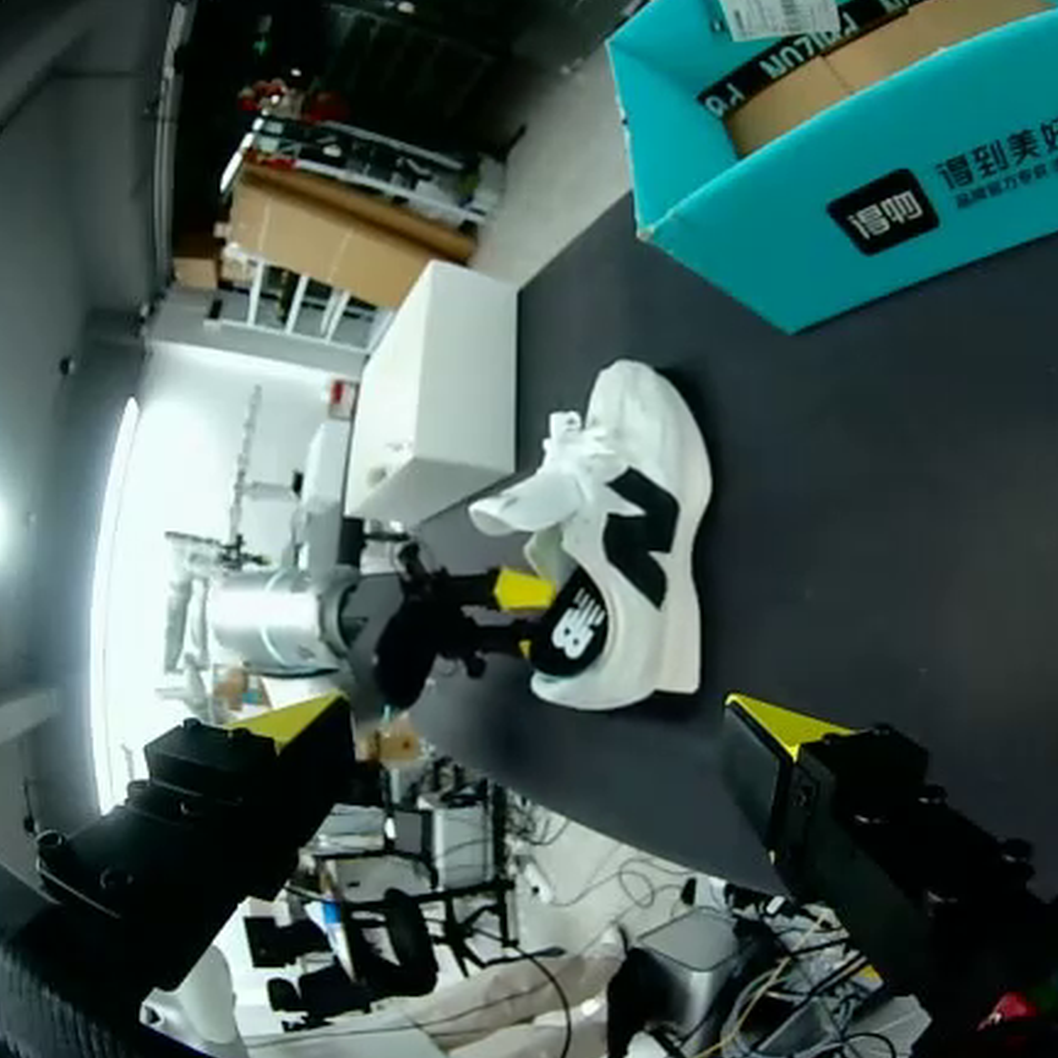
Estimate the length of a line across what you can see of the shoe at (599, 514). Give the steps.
Physical size: about 23.5 cm
Edge pixels: (564, 415), (662, 689)
Size in pixels = sqrt((662 - 564)^2 + (689 - 415)^2) = 291 px
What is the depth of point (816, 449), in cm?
31.7
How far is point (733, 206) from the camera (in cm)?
22.3
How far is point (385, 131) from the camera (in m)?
2.681
